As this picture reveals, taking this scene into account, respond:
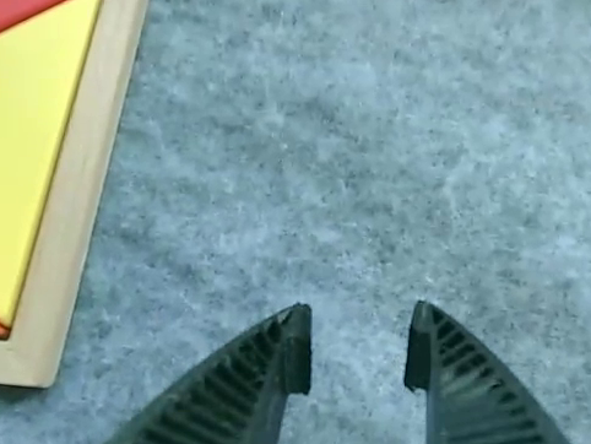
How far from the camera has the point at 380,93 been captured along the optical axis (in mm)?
173

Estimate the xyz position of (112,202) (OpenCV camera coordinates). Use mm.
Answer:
(-50, -5, 157)

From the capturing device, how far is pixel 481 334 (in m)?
0.154

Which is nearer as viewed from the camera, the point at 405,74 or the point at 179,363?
the point at 179,363

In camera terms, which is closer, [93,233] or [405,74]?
[93,233]

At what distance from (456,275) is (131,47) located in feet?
0.375

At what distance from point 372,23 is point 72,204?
0.351 ft

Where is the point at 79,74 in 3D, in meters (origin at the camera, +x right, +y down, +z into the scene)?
(-0.059, -0.040, 0.157)

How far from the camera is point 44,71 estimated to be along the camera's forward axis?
6.14 inches

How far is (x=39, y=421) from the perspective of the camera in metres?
0.140

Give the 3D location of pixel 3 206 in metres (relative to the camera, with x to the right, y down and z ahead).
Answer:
(-0.072, -0.004, 0.145)

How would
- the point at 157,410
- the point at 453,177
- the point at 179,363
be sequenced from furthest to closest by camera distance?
the point at 453,177 > the point at 179,363 > the point at 157,410

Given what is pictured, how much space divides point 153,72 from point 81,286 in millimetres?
65

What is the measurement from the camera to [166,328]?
14.8 cm

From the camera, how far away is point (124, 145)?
0.532ft

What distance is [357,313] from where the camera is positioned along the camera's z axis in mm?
153

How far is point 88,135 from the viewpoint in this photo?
15.3 centimetres

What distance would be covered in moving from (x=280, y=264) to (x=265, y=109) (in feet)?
0.157

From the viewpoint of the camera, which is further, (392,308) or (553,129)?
(553,129)

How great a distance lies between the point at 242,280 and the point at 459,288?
6.2 cm

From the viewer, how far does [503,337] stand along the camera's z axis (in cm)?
15.4

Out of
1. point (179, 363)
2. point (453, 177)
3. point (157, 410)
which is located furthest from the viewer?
point (453, 177)

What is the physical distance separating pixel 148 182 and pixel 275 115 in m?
0.041
